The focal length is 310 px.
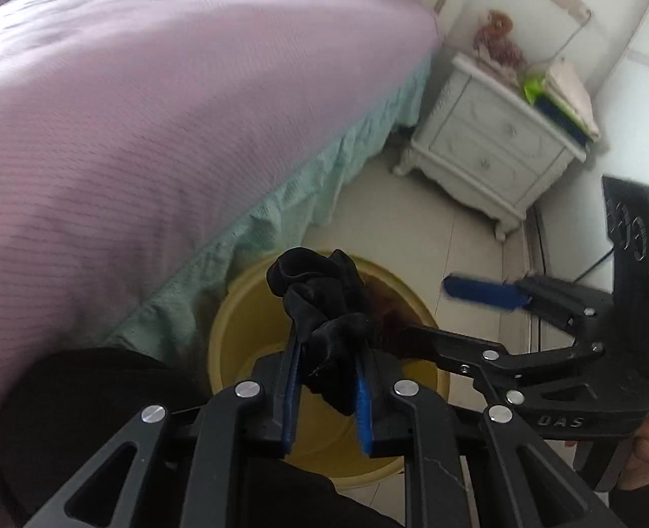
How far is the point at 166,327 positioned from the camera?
25.3 centimetres

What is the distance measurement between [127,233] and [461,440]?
168 millimetres

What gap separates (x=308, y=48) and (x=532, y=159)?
0.825 metres

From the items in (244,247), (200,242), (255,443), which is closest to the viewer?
(255,443)

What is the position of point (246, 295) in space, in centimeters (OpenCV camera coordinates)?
(-8.7, 3.5, 33.7)

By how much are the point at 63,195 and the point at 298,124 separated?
0.718 feet

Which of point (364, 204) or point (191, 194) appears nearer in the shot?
point (191, 194)

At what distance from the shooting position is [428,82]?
2.711 feet

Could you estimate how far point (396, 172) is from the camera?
3.226 feet

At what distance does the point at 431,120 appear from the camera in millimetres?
830

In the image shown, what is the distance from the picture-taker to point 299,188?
396 millimetres

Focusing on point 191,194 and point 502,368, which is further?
point 191,194

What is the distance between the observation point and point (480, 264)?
887 mm

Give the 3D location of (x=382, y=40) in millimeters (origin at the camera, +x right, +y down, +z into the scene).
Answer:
(89, -345, 381)

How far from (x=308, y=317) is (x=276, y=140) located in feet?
0.629

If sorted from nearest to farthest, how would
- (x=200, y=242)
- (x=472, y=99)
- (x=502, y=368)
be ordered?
(x=502, y=368), (x=200, y=242), (x=472, y=99)

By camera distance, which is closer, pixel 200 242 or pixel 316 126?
pixel 200 242

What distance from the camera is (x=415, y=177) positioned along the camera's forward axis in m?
1.031

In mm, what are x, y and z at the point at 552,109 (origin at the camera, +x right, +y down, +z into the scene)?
(631, -421, 605)

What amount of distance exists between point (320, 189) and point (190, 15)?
0.361 meters

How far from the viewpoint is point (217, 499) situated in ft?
0.138

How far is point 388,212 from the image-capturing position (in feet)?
2.885

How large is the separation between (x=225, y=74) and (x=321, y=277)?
5.97 inches
